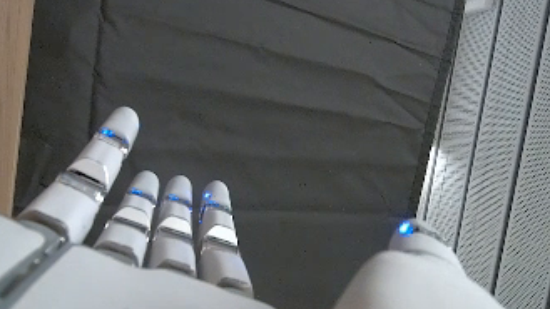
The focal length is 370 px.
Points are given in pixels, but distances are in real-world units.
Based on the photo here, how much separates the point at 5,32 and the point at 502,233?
165.1cm

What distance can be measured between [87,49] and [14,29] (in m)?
0.168

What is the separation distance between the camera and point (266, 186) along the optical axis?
2.467ft

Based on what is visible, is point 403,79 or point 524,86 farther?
point 524,86

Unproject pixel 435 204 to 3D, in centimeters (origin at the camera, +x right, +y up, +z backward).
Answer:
(74.0, -22.2, -178.6)

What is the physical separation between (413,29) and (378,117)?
19.9 cm

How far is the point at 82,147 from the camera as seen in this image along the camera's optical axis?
1.869ft

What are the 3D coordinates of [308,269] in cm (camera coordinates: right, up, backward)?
(7.3, -24.2, -83.0)

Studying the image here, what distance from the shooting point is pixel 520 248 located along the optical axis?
1.423m

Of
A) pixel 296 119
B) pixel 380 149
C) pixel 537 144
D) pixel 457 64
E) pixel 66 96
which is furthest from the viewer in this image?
pixel 457 64

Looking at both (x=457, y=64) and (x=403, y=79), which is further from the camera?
(x=457, y=64)

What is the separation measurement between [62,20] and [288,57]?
398 mm

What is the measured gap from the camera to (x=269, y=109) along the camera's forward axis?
2.412 ft

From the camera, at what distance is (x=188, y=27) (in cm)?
63.9

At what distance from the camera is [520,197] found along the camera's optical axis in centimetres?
145.8

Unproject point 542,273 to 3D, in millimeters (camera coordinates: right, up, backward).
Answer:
(920, -386, -1345)

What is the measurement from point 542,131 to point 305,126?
1.112 metres

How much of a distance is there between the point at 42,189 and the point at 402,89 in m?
0.759

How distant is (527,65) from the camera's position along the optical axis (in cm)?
151.9

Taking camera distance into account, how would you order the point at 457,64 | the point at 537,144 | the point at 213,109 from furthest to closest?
the point at 457,64, the point at 537,144, the point at 213,109

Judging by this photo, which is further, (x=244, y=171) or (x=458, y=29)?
(x=458, y=29)

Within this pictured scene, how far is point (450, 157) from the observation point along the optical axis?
5.756 feet

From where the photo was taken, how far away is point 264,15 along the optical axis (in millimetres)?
712
